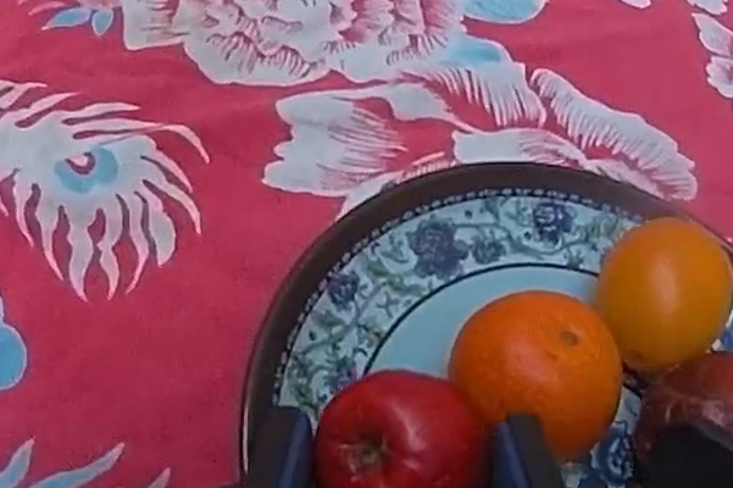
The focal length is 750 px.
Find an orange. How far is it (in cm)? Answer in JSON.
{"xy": [538, 355], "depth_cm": 13.2}
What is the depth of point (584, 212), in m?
0.19
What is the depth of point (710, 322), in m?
0.16
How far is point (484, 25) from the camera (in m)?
0.25
